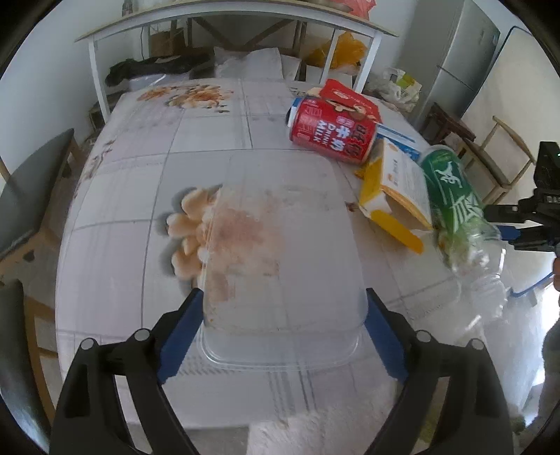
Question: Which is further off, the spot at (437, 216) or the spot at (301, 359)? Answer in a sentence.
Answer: The farther one is the spot at (437, 216).

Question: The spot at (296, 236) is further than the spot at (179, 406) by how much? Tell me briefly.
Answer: 8.5 centimeters farther.

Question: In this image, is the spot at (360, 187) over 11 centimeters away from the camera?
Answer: Yes.

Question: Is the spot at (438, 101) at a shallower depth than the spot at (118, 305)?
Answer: No.

